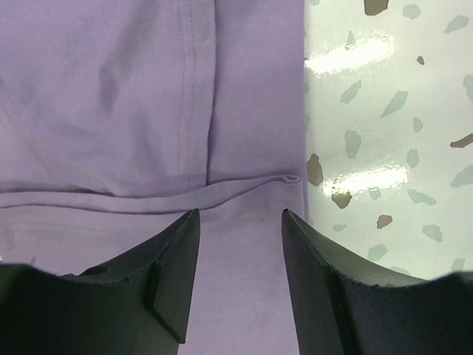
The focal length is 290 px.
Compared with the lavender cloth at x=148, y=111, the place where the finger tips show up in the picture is lower.
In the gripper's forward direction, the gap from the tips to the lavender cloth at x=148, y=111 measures 2.9 inches.
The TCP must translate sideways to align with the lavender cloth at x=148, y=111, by 2.3 inches to the left.
